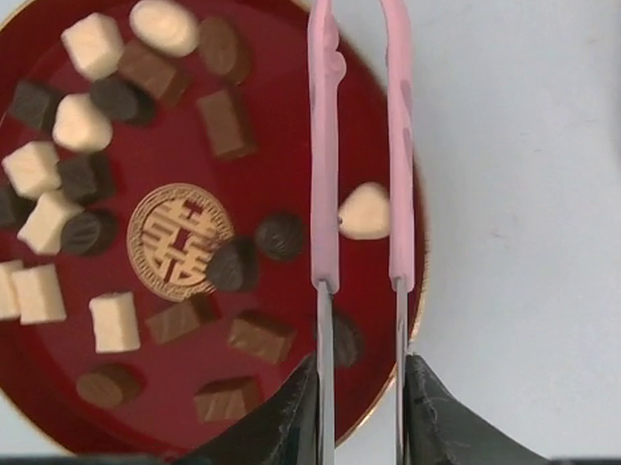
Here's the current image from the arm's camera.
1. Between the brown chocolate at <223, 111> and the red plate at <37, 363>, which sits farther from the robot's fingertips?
red plate
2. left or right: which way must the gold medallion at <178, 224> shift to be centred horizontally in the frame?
right
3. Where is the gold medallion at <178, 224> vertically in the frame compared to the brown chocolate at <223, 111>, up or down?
down
